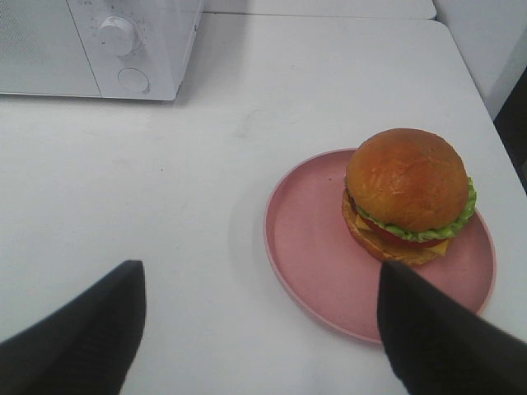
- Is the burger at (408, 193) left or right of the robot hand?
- In the photo, the burger at (408, 193) is found to the right of the gripper.
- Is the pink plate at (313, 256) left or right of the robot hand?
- In the photo, the pink plate at (313, 256) is found to the right of the gripper.
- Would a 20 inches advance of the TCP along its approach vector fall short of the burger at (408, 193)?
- no
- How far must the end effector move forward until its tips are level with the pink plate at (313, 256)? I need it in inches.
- Along the tool axis, the pink plate at (313, 256) sits beyond the tool tip by 9.4 inches.
